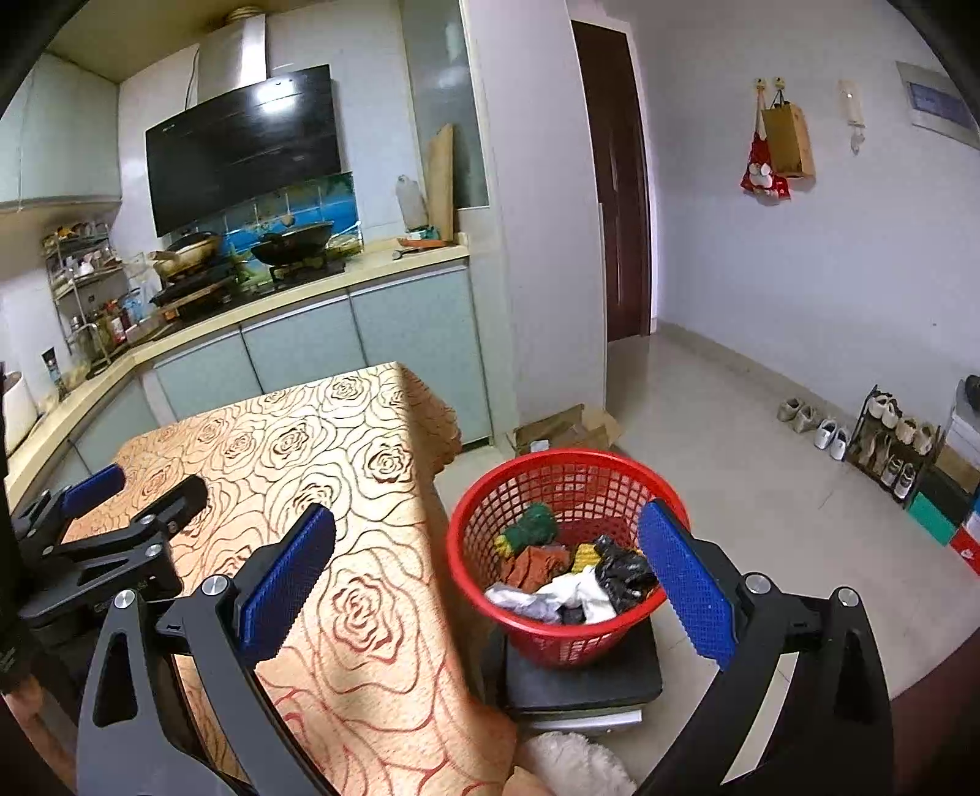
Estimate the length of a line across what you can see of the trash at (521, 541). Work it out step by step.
True size ≈ 6.7 cm
Opposite edges: (504, 558), (551, 513)
Size in pixels = √((551 - 504)² + (558 - 513)²) = 65 px
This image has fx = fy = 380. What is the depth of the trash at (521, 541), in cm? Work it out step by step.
Depth = focal length × true size / size in pixels = 380 × 6.7 / 65 = 39.2 cm
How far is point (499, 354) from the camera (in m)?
1.141
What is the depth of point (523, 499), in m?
0.390
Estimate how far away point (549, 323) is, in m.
1.022
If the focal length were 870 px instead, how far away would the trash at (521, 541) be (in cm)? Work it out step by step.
Depth = focal length × true size / size in pixels = 870 × 6.7 / 65 = 89.7 cm
